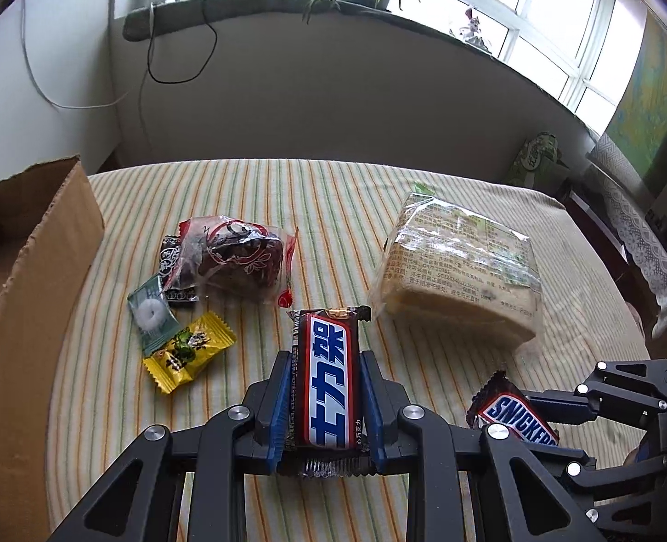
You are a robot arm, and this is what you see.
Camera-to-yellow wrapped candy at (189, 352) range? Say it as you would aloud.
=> One hundred sixteen millimetres.
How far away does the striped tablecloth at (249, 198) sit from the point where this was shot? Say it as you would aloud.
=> Two hundred five millimetres.
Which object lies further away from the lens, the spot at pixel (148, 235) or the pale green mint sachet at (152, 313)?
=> The spot at pixel (148, 235).
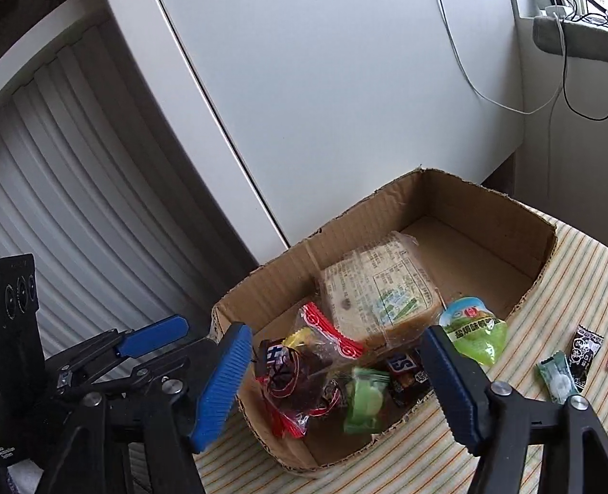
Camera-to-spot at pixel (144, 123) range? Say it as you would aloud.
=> Three hundred six millimetres.
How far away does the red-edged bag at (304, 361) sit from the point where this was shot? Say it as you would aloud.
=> One hundred sixty-four millimetres.
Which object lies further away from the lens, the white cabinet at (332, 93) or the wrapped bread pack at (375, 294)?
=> The white cabinet.
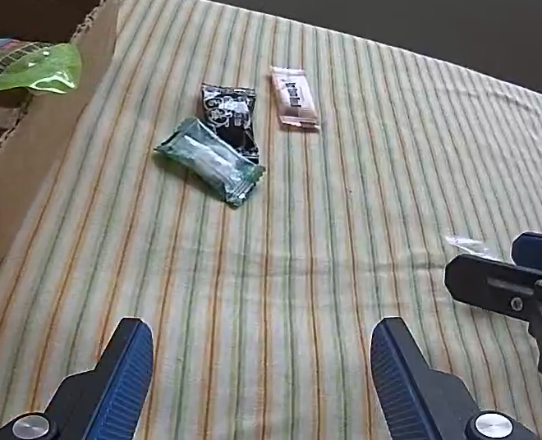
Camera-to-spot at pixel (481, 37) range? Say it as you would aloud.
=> Seven hundred twenty-two millimetres.
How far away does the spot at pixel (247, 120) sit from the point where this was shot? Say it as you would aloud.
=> Two hundred forty millimetres.
